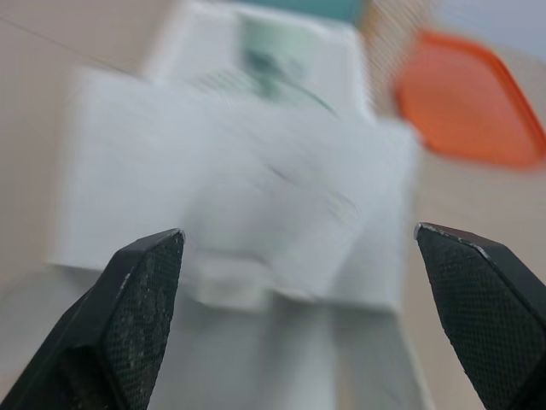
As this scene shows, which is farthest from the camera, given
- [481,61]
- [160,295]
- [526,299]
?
[481,61]

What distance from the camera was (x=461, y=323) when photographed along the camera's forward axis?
3.07 inches

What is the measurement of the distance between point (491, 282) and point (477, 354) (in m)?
0.017

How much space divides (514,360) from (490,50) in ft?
1.978

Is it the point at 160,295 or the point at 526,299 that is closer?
the point at 526,299

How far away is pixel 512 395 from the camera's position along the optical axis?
62mm

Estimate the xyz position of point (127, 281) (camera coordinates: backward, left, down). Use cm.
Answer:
(-6.5, 2.9, 1.5)

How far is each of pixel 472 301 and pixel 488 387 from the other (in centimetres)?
1.7

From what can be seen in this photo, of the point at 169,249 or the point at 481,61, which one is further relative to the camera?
the point at 481,61

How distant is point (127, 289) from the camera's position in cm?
6.5

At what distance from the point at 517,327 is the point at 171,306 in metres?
0.078

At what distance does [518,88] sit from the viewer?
464mm

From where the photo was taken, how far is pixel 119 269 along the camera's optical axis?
68 mm

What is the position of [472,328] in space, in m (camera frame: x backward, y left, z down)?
(-0.074, -0.044, 0.027)

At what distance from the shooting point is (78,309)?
0.198 ft

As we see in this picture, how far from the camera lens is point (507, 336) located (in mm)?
63

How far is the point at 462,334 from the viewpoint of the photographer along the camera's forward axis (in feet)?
0.254

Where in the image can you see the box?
[256, 171]
